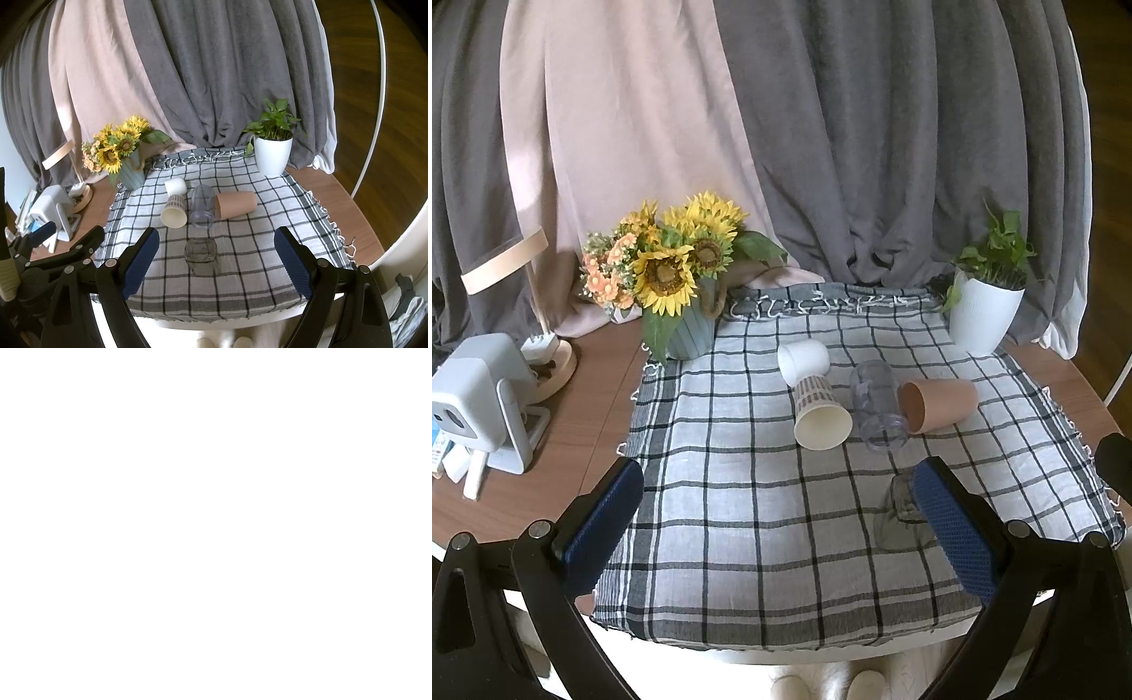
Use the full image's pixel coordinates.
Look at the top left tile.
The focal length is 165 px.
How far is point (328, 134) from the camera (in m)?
0.514
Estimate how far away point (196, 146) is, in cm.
75.4
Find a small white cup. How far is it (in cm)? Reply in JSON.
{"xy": [175, 185], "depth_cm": 51.7}
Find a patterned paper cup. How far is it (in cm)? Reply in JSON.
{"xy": [175, 210], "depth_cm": 42.1}
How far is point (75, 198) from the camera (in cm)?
54.7
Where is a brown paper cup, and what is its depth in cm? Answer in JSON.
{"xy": [235, 204], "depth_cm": 42.8}
